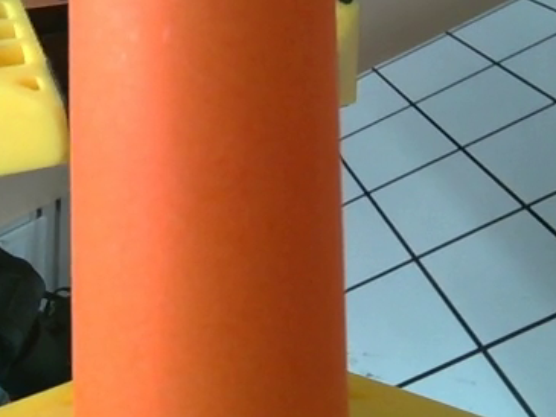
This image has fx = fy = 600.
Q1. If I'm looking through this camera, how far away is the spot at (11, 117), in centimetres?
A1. Around 14.1 cm.

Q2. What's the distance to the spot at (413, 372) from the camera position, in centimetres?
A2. The depth is 45.3 cm.

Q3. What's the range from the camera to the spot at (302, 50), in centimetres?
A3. 4.7 cm or so.

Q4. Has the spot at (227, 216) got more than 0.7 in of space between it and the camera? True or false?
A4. true

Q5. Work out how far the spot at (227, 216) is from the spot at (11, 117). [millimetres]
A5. Just about 118 mm.

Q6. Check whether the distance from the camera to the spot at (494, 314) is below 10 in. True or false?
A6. false

